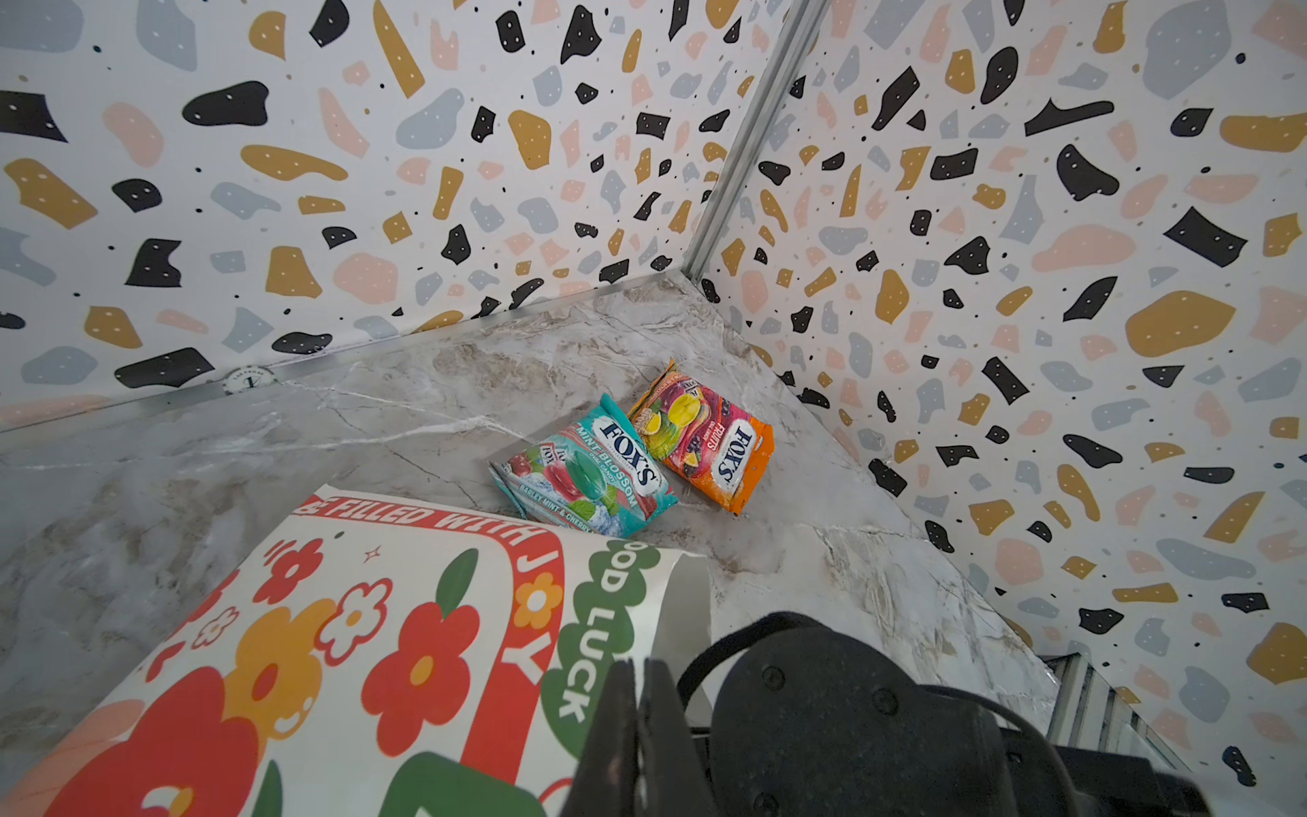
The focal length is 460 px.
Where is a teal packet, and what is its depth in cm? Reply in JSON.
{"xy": [587, 477], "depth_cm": 43.4}
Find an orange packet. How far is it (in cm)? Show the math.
Pixel: (706, 441)
Edge pixels: (642, 396), (761, 476)
Size in the image = √((761 - 642)² + (476 - 396)²) = 143 px
Physical size ≈ 16.1 cm
Depth = focal length · physical size / size in the image = 460 · 16.1 / 143 = 51.8 cm
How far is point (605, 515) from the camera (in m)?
0.42
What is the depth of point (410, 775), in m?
0.14
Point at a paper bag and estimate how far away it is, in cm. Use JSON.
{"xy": [339, 637], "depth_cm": 18.0}
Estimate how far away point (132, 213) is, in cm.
31.5
